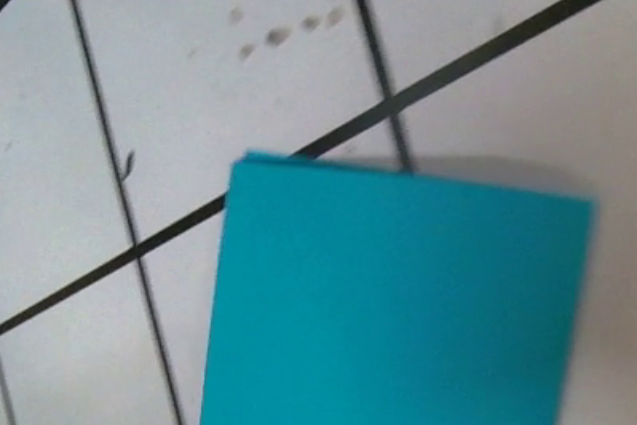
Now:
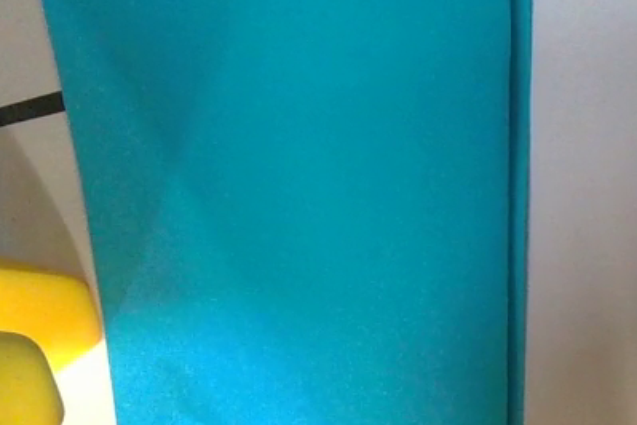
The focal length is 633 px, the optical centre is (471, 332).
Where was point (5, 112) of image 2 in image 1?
out of view
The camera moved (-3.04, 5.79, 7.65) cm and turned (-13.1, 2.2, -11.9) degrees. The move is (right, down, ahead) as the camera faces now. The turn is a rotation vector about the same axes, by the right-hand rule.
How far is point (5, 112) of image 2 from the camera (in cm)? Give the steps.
Match in image 1: out of view, so can't triangulate
Depth by eye ≈ 13.8 cm
